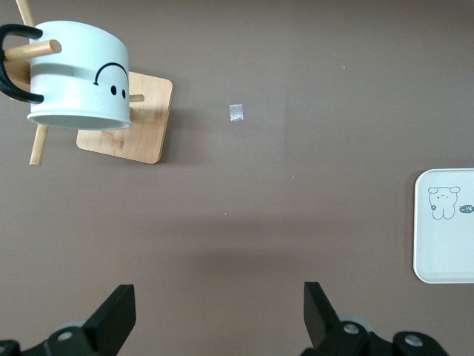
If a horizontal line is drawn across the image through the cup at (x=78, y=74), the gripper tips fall below it.
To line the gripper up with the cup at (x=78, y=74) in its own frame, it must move 15 centimetres up.
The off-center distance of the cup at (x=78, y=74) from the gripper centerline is 14 centimetres left.
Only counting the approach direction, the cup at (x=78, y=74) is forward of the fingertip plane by 11 centimetres.
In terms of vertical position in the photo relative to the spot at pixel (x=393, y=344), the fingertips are further up.
